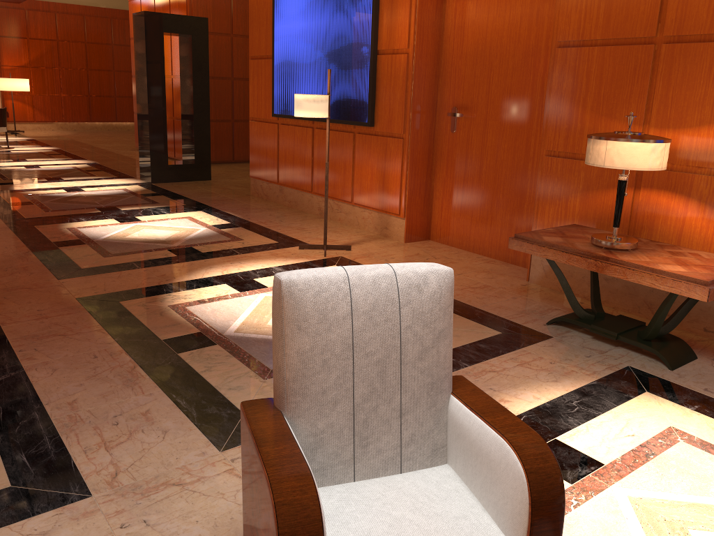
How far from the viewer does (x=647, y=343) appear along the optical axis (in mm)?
3635

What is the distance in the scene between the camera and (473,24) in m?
5.66

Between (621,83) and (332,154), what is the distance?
3.47 m

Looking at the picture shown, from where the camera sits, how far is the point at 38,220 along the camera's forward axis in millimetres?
6688

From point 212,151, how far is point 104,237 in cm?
623

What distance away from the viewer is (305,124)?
7414 mm

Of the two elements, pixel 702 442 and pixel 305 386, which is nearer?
pixel 305 386

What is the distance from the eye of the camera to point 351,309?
1740 millimetres

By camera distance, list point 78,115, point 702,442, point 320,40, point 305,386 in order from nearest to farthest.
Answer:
point 305,386 < point 702,442 < point 320,40 < point 78,115

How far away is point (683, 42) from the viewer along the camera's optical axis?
12.8ft

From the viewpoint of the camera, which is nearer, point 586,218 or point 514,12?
point 586,218

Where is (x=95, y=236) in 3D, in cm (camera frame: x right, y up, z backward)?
(-258, 7, -608)

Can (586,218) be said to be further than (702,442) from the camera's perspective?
Yes

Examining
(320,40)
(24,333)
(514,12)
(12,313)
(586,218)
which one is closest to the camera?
(24,333)

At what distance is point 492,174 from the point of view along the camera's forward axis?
5.69 metres

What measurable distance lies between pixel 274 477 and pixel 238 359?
208 cm

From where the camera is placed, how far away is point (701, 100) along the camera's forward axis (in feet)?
12.6

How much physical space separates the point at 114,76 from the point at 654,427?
793 inches

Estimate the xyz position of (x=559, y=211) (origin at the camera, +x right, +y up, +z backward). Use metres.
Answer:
(1.55, 0.24, -4.74)

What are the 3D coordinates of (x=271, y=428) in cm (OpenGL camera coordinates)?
(-23, -49, -164)

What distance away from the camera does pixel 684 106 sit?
3.93 m

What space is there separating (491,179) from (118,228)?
382cm

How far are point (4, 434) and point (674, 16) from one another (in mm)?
4355
